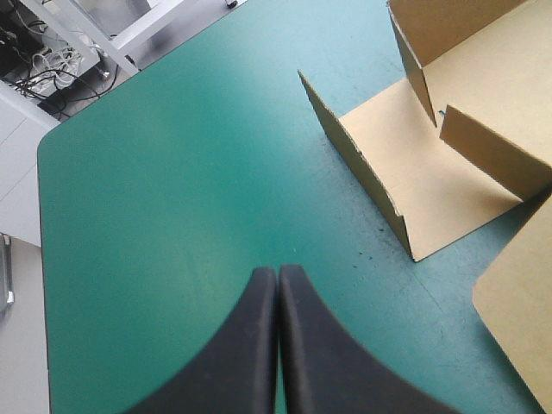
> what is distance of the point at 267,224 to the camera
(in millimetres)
453mm
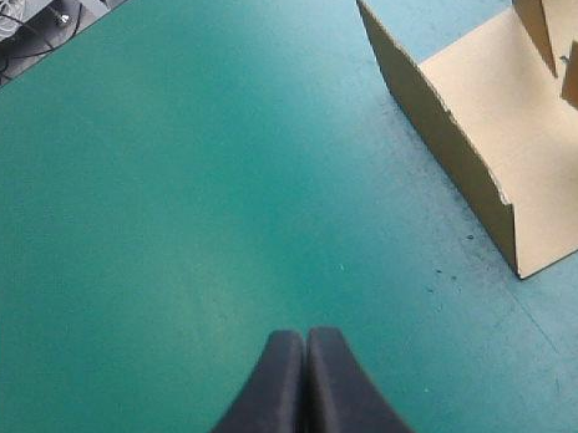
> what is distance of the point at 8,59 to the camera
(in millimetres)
2105mm
